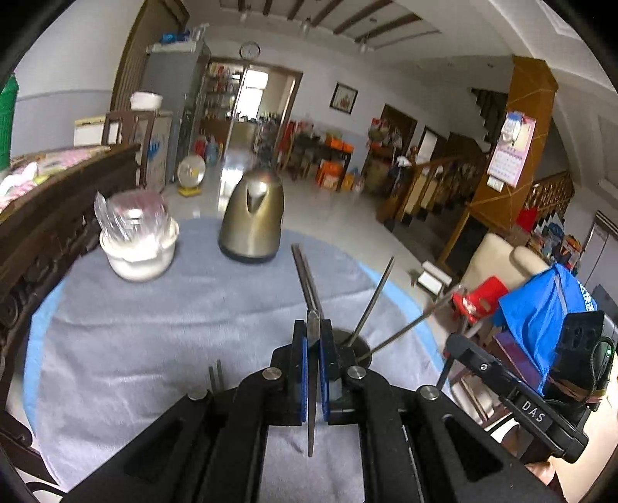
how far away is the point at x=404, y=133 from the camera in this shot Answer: 432.0 cm
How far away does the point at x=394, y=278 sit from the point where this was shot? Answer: 195.2 cm
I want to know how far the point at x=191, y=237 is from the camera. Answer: 56.6 cm
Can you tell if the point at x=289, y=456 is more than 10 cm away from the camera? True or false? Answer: true
